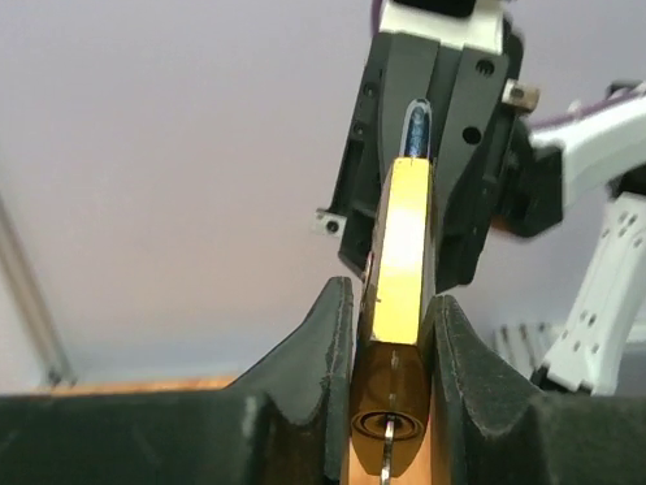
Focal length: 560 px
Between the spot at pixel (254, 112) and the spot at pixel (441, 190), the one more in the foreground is the spot at pixel (441, 190).
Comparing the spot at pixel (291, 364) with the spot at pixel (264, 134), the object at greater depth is the spot at pixel (264, 134).
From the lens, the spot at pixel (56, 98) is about 80.8 centimeters away.
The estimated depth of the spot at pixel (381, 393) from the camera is 10.8 centimeters.
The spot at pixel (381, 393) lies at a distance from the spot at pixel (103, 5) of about 77.2 centimeters.
